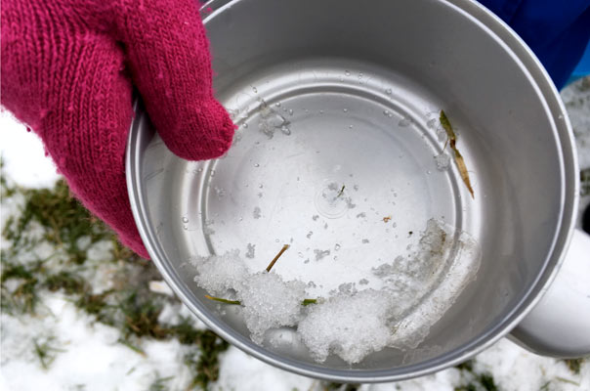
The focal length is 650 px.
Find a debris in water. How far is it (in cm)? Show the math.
Pixel: (456, 152)
Endpoints: (441, 110), (473, 197)
Apparent size = √((473 - 441)² + (197 - 110)²) = 93 px
Actual size ≈ 3.0 cm
Distance = focal length × actual size / apparent size = 650 × 3.0 / 93 = 21.0 cm
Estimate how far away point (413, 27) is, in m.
0.190
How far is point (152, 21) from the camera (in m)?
0.141
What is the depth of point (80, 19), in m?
0.138
